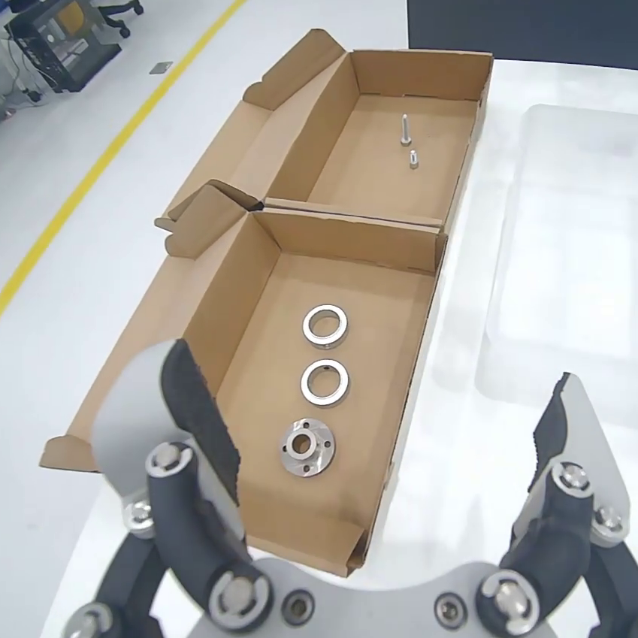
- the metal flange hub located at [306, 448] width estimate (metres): 0.052
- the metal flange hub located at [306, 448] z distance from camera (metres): 0.359
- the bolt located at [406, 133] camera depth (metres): 0.503
